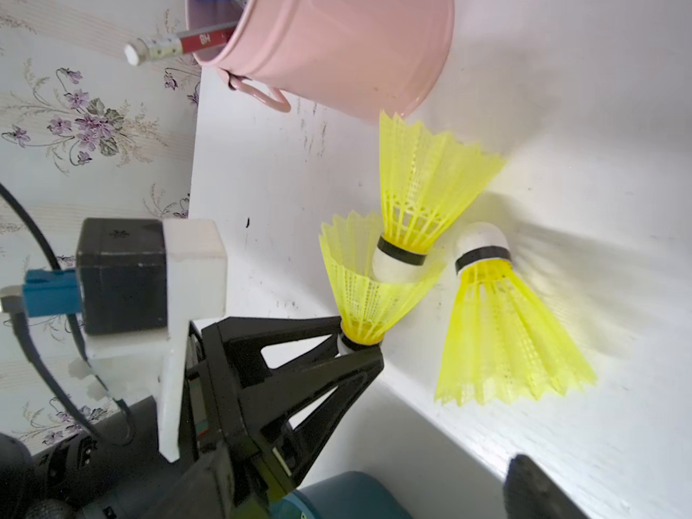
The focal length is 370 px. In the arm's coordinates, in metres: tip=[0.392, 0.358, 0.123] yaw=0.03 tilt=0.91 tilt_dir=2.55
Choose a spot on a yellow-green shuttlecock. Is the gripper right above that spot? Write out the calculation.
Yellow-green shuttlecock: at (374, 303)
Spot straight below the gripper: (524, 388)
Offset right in the picture ≈ -0.062 m
Offset up in the picture ≈ 0.034 m
Picture right, in the arm's axes = (cos(yaw), sin(yaw)) = (cos(0.03), sin(0.03)) = (1.000, 0.030)
Picture up, in the arm's axes = (-sin(yaw), cos(yaw)) = (-0.030, 1.000)
Move = offset right * picture right + offset up * picture up = -0.062 * (1.000, 0.030) + 0.034 * (-0.030, 1.000) = (-0.063, 0.032) m
New position = tip + move = (0.392, 0.358) + (-0.063, 0.032) = (0.329, 0.390) m
Distance to move = sqrt((-0.063)^2 + 0.032^2) = 0.071 m
Lined up (within 0.02 m)? 0.071 >= 0.02, so no
